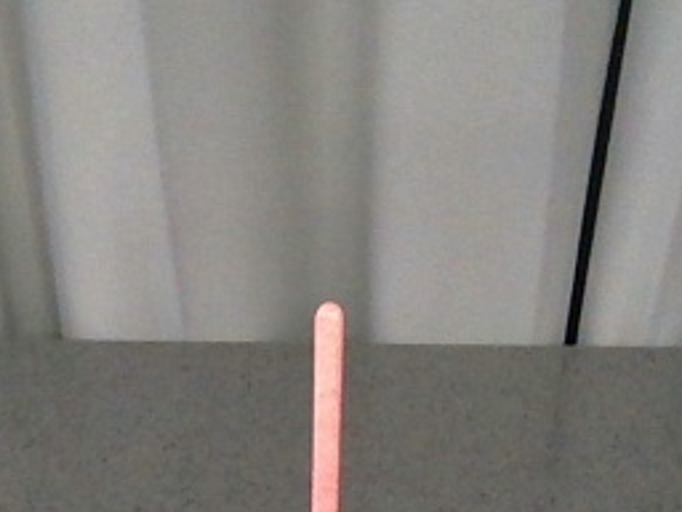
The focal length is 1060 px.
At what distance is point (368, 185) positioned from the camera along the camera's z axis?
62.2cm

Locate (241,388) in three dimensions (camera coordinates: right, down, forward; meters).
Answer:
(-0.058, 0.077, 0.610)

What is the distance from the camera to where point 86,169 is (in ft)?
1.97

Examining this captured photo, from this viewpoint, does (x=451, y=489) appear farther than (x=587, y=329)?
No

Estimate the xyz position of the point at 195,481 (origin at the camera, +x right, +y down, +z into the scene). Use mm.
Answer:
(-74, 115, 534)

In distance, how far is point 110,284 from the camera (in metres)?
0.64

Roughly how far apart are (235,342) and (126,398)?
0.279ft

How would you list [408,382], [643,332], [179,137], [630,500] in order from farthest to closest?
[643,332]
[408,382]
[179,137]
[630,500]

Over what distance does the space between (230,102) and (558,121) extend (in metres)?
0.18

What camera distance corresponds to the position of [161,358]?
63.8 cm

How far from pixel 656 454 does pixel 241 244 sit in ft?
0.85

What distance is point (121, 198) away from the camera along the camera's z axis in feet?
1.99

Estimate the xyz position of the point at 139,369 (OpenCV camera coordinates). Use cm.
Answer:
(-12.1, 6.8, 62.6)

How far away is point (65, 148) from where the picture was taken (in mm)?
599

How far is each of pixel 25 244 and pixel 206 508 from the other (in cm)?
24.1

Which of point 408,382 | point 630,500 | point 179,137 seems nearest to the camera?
point 630,500

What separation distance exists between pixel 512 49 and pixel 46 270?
323 mm

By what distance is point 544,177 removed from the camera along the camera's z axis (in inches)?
23.80

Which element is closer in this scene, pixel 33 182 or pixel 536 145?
pixel 536 145

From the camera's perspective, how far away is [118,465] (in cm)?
54.4

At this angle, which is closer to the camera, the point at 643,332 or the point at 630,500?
the point at 630,500

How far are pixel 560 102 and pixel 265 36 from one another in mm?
163

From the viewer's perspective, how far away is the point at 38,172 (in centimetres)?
63.6
